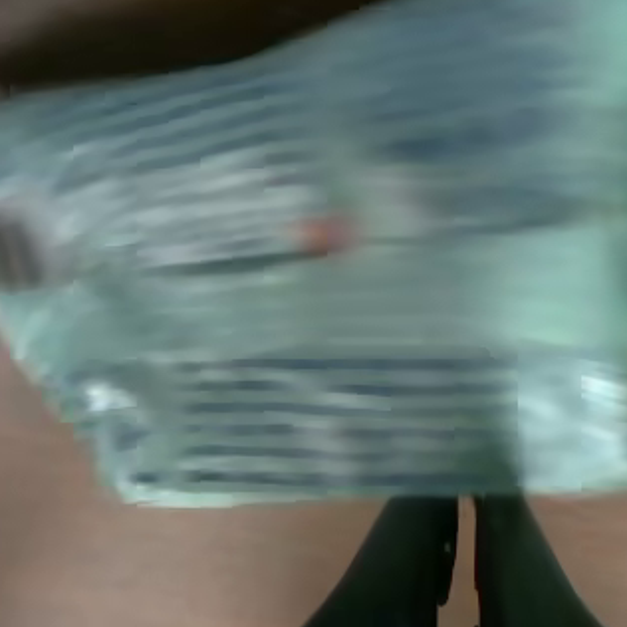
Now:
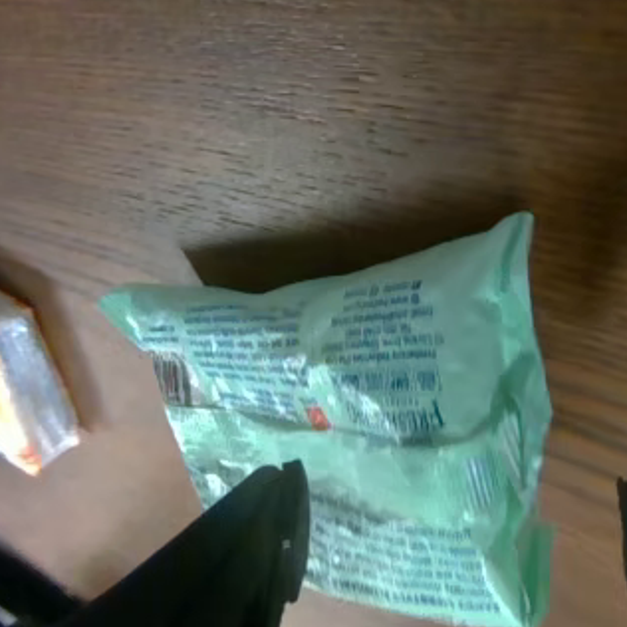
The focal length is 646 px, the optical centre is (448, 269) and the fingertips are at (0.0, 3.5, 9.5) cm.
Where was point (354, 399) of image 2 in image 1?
[413, 180]
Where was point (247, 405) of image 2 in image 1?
[167, 253]
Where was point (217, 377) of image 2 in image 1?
[102, 218]
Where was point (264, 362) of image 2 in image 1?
[208, 162]
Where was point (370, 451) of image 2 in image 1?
[446, 259]
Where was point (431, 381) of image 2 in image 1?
[563, 126]
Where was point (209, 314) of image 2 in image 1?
[78, 112]
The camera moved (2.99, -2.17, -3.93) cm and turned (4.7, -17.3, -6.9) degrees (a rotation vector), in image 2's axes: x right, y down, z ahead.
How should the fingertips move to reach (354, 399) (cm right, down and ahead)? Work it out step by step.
Match in image 1: (413, 180)
Lens distortion: small
With the camera's turn undone = (413, 180) rotated by (-4.7, 17.3, 6.9) degrees = (619, 240)
Parallax in x = 619 - 354 = 265 px
Pixels from centre = 619 - 448 = 171 px
Depth = (focal length * move right - pixels from centre * move ahead) / parallax = (646 * 2.99 - 171 * (-3.93)) / 265 = (1931.54 - (-672.03)) / 265 = 2603.57 / 265 = 9.8 cm
Right of the camera = (x - centre x) * depth / focal length = (354 - 448) * 9.8 / 646 = -1.4 cm
Down from the camera = (y - centre y) * depth / focal length = (399 - 269) * 9.8 / 646 = 2.0 cm
From the fingertips = (right, down, depth) - fingertips = (-1.4, 2.0, 9.8) - (0.0, 3.5, 9.5) = (-1.4, -1.5, 0.3) cm
Is that point where the fingertips would close? maybe
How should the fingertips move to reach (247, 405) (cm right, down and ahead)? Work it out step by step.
Match in image 1: (167, 253)
Lens distortion: small
With the camera's turn undone = (167, 253) rotated by (-4.7, 17.3, 6.9) degrees = (378, 286)
Parallax in x = 378 - 247 = 131 px
Pixels from centre = 378 - 448 = -70 px
Depth = (focal length * move right - pixels from centre * move ahead) / parallax = (646 * 2.99 - (-70) * (-3.93)) / 131 = (1931.54 - 275.1) / 131 = 1656.44 / 131 = 12.6 cm
Right of the camera = (x - centre x) * depth / focal length = (247 - 448) * 12.6 / 646 = -3.9 cm
Down from the camera = (y - centre y) * depth / focal length = (405 - 269) * 12.6 / 646 = 2.7 cm
From the fingertips = (right, down, depth) - fingertips = (-3.9, 2.7, 12.6) - (0.0, 3.5, 9.5) = (-3.9, -0.8, 3.1) cm
Is that point where the fingertips would close? no
